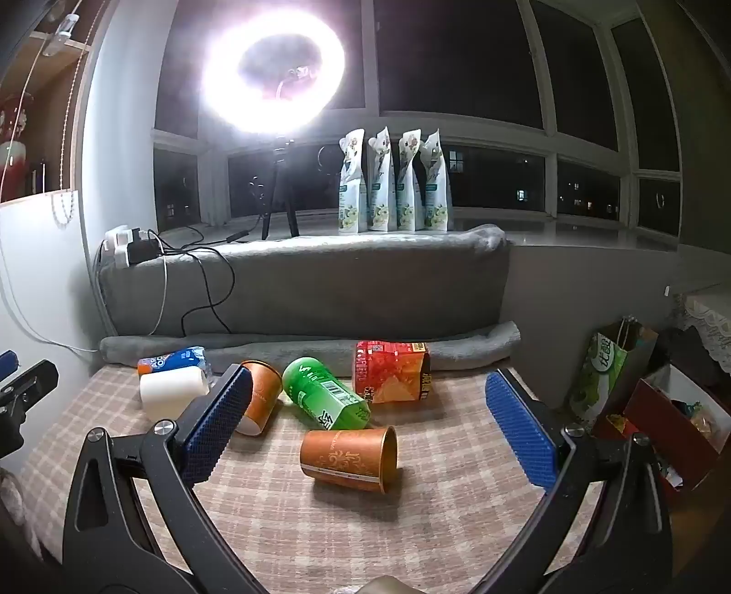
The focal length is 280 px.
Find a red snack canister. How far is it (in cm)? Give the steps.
Position in the image: (389, 372)
Edges: (352, 372), (430, 372)
Apparent size = 430 - 352 = 78 px
Real size ≈ 9.5 cm
Distance = focal length × real size / apparent size = 280 × 9.5 / 78 = 34.1 cm
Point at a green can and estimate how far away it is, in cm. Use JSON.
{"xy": [313, 388], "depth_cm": 31.8}
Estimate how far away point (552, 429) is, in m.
0.06
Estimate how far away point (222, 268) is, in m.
0.42
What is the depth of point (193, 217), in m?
1.03
